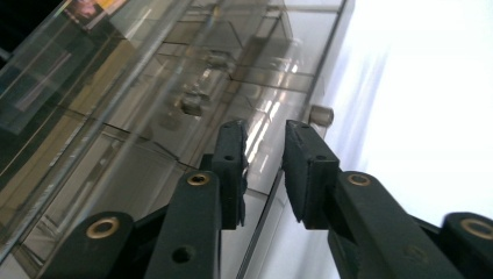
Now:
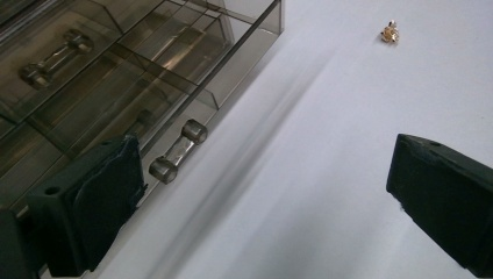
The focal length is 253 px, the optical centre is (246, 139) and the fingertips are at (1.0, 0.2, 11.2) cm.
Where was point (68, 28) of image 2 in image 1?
[209, 51]
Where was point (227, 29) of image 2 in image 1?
[287, 28]
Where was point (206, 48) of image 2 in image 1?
[273, 54]
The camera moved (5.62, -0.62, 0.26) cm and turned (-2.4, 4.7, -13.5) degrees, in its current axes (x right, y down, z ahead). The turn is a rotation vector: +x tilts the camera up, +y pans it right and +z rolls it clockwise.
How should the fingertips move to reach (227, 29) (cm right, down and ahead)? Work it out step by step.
Same point in image 1: (287, 28)
Lens distortion: small
Without the rotation = (287, 28) rotated by (2.4, -4.7, 13.5) degrees = (293, 27)
Disparity in x = 293 - 227 = 66 px
Pixels from centre = 293 - 246 = 47 px
Depth = (focal length * move right - pixels from centre * move ahead) / disparity = (253 * 5.62 - 47 * 0.26) / 66 = (1421.86 - 12.22) / 66 = 1409.64 / 66 = 21.4 cm
Right of the camera = (x - centre x) * depth / focal length = (227 - 246) * 21.4 / 253 = -1.6 cm
Down from the camera = (y - centre y) * depth / focal length = (29 - 139) * 21.4 / 253 = -9.3 cm
From the fingertips = (right, down, depth) - fingertips = (-1.6, -9.3, 21.4) - (1.0, 0.2, 11.2) = (-2.6, -9.5, 10.2) cm
Between the fingers? no
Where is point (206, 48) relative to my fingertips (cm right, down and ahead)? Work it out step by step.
Same point in image 1: (273, 54)
Lens distortion: small
Without the rotation = (273, 54) rotated by (2.4, -4.7, 13.5) degrees = (273, 49)
Disparity in x = 273 - 206 = 67 px
Pixels from centre = 273 - 246 = 27 px
Depth = (focal length * move right - pixels from centre * move ahead) / disparity = (253 * 5.62 - 27 * 0.26) / 67 = (1421.86 - 7.02) / 67 = 1414.84 / 67 = 21.1 cm
Right of the camera = (x - centre x) * depth / focal length = (206 - 246) * 21.1 / 253 = -3.3 cm
Down from the camera = (y - centre y) * depth / focal length = (48 - 139) * 21.1 / 253 = -7.6 cm
From the fingertips = (right, down, depth) - fingertips = (-3.3, -7.6, 21.1) - (1.0, 0.2, 11.2) = (-4.3, -7.8, 9.9) cm
Between the fingers? no
